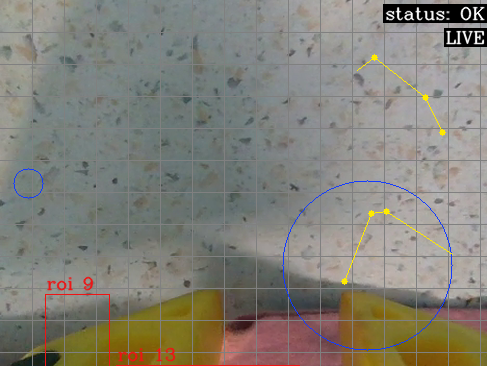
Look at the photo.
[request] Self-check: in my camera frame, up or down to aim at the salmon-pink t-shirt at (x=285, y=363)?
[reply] down
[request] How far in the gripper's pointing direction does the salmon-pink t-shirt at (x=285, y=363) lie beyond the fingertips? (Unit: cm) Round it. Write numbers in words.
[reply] one centimetre
